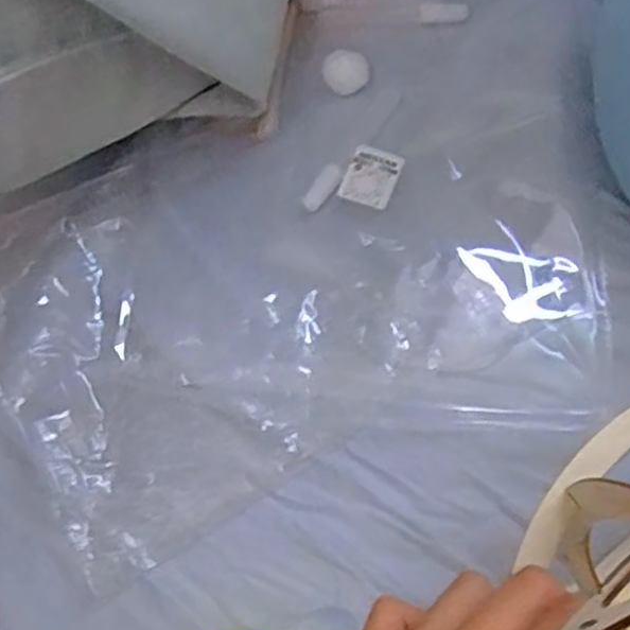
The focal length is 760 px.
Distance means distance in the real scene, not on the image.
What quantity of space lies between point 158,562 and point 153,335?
0.401 feet

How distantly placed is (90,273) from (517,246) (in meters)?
0.245

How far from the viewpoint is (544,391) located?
1.304ft

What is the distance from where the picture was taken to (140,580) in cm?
37.0

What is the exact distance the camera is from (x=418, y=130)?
0.473 meters

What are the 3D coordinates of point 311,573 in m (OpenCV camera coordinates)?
(-0.002, 0.128, 0.371)

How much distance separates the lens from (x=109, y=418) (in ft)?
1.309

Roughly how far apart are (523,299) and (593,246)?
6.1 centimetres

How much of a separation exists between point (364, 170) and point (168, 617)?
26.8cm

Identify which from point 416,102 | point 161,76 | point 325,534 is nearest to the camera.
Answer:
point 325,534

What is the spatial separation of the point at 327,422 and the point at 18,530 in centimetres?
16.4

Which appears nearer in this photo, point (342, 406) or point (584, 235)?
point (342, 406)

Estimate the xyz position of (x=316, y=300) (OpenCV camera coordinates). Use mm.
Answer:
(1, -8, 431)

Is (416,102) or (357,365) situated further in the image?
(416,102)

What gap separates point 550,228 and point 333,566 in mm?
229

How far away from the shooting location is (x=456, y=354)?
0.409 metres

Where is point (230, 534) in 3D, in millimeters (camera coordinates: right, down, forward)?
(-42, 110, 379)

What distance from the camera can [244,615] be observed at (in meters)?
0.364

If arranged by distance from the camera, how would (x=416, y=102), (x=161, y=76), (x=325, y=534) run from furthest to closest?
1. (x=416, y=102)
2. (x=161, y=76)
3. (x=325, y=534)

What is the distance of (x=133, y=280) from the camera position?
0.441 meters

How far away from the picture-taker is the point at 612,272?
433mm

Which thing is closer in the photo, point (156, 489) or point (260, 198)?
point (156, 489)

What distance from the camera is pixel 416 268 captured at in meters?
0.432
